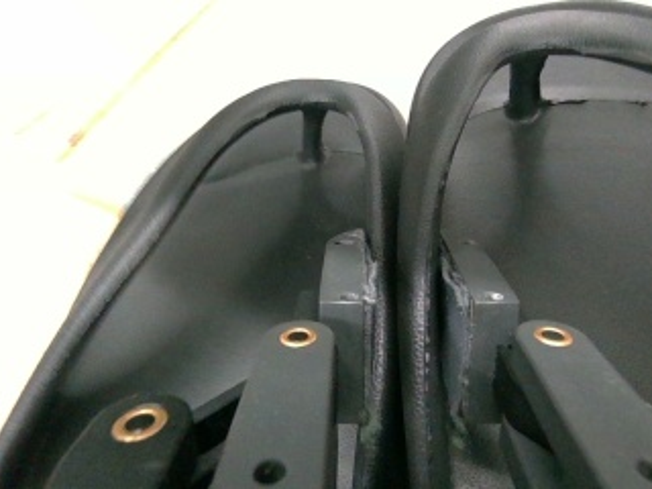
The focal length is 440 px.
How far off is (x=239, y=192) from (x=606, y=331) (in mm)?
152

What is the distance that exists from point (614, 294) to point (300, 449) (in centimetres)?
11.8

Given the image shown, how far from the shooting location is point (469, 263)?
8.5 centimetres

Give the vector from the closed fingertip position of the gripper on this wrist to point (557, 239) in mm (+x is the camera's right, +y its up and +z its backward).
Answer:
(61, 8, -35)

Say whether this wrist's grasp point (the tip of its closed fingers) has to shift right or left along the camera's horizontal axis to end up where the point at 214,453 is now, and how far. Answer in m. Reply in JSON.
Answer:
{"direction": "left", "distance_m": 0.034}

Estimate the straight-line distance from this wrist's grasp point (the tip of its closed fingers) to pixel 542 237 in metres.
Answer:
0.069

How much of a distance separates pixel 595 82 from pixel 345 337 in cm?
17.8

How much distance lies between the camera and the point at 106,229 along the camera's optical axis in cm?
24.1

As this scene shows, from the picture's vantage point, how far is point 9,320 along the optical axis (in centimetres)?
22.5

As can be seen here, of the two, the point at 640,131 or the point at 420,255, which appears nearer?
the point at 420,255

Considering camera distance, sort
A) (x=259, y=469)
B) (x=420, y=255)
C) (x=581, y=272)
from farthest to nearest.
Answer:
(x=581, y=272) → (x=420, y=255) → (x=259, y=469)

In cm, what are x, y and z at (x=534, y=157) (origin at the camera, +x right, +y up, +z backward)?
(8.3, 3.4, -16.9)

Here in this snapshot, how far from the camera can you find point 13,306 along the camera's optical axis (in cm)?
22.9

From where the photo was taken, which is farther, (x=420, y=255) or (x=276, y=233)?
(x=276, y=233)

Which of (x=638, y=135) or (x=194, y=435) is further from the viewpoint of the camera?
(x=638, y=135)

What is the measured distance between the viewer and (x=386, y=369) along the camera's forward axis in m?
0.080

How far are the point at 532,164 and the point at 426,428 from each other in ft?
0.422

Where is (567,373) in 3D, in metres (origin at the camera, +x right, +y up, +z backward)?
(0.033, -0.018, -0.058)

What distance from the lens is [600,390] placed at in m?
0.056

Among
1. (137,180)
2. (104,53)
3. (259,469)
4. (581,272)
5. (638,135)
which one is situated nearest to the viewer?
(259,469)

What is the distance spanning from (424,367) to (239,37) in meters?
0.291

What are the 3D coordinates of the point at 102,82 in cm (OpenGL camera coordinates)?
(-15.3, 11.2, -31.7)

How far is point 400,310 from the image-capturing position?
8.6 cm

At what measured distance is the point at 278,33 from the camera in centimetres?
30.0

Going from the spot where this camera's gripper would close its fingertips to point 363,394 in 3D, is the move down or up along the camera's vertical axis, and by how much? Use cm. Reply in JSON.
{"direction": "down", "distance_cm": 2.0}

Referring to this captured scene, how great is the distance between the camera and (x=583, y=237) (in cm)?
14.6

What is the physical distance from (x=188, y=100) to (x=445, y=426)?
0.851 feet
